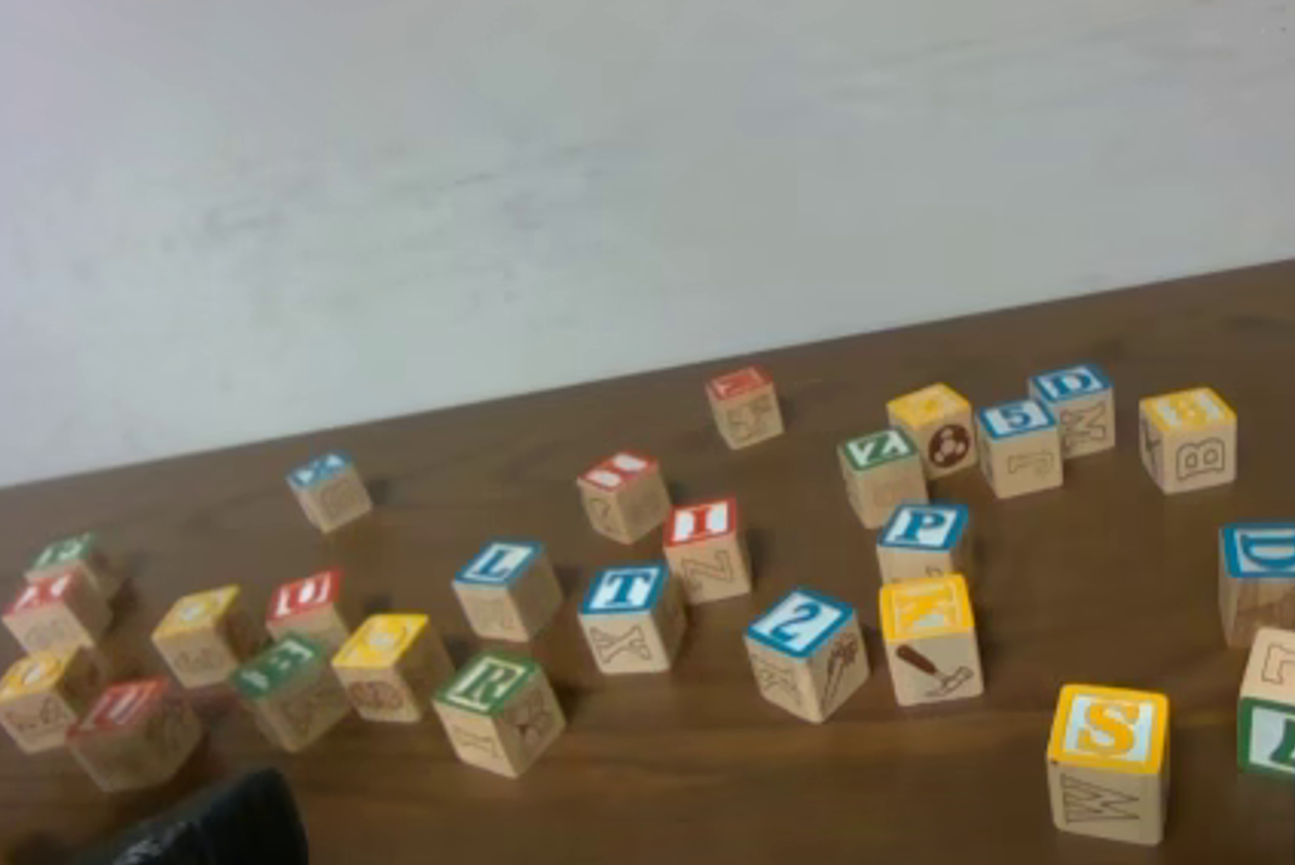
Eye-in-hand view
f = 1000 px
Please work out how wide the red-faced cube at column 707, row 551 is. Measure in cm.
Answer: roughly 3.2 cm
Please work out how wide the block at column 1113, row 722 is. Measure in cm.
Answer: roughly 3.1 cm
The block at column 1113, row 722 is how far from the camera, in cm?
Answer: roughly 27.7 cm
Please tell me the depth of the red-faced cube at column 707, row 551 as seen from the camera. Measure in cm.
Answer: roughly 40.3 cm
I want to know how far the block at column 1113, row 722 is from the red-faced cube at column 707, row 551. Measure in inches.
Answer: roughly 7.1 in
